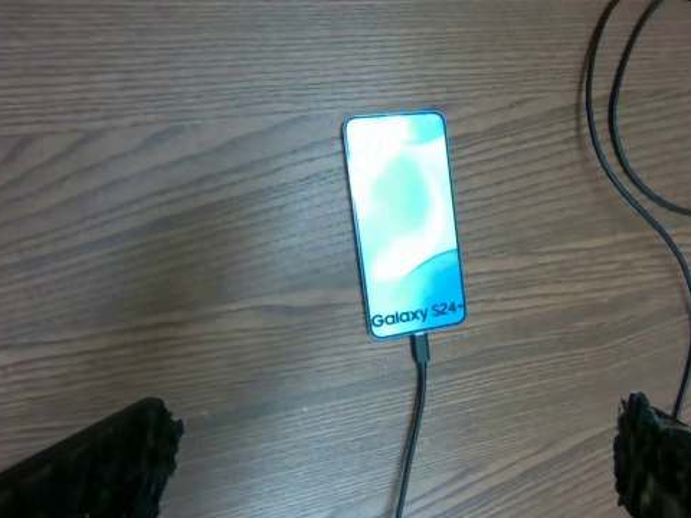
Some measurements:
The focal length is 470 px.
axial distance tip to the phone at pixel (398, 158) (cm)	26
